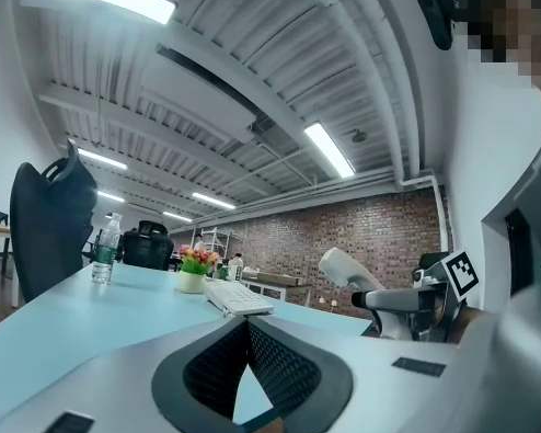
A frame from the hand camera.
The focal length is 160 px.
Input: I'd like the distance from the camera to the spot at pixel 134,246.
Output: It's roughly 1.20 metres from the lens.
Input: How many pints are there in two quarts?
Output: Four pints
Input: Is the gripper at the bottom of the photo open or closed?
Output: Open
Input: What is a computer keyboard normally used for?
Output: It is used for typing text and commands into a computer.
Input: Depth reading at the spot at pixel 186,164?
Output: Approximately 3.58 metres.
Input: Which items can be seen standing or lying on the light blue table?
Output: Water bottle, potted flowers, white keyboard
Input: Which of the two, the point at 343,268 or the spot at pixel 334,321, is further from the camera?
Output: The spot at pixel 334,321 is further.
